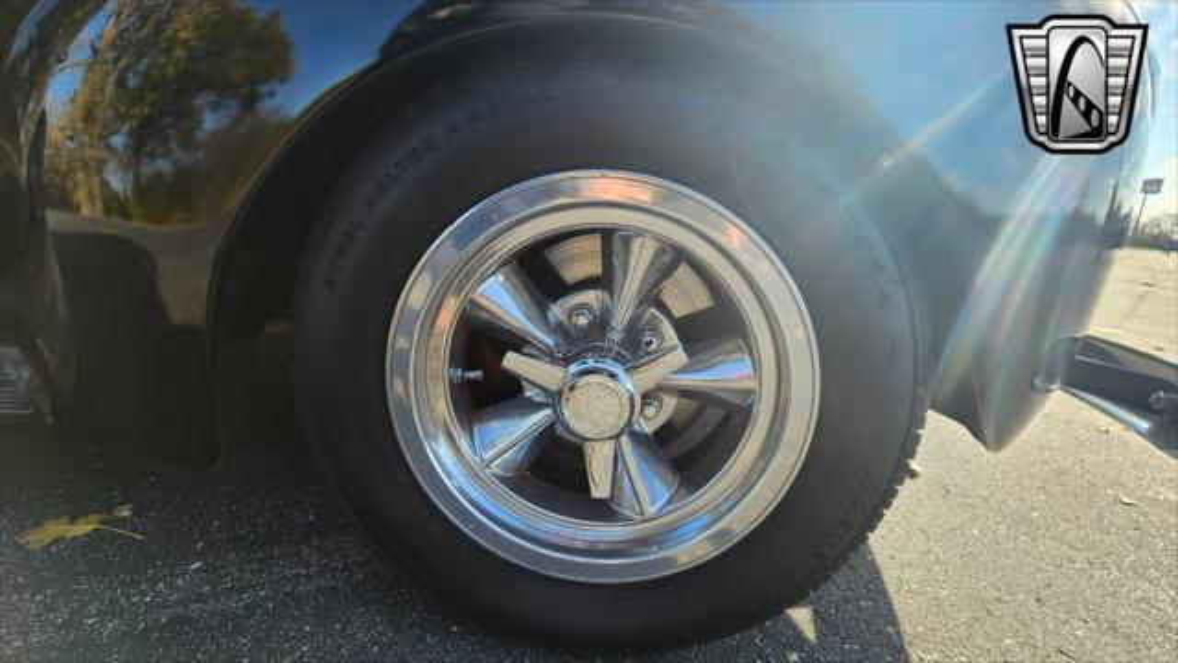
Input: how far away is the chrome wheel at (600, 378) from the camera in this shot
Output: The chrome wheel at (600, 378) has a depth from the camera of 80.4 centimeters.
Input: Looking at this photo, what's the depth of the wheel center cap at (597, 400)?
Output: In camera coordinates, the wheel center cap at (597, 400) has a depth of 80.9 centimeters.
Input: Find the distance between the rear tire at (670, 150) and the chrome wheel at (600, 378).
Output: The segment joining the rear tire at (670, 150) and the chrome wheel at (600, 378) has a length of 22.7 centimeters.
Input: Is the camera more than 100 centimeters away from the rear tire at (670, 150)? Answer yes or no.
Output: no
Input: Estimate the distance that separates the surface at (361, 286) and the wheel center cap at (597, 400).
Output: The direct distance between the surface at (361, 286) and the wheel center cap at (597, 400) works out to 24.9 centimeters.
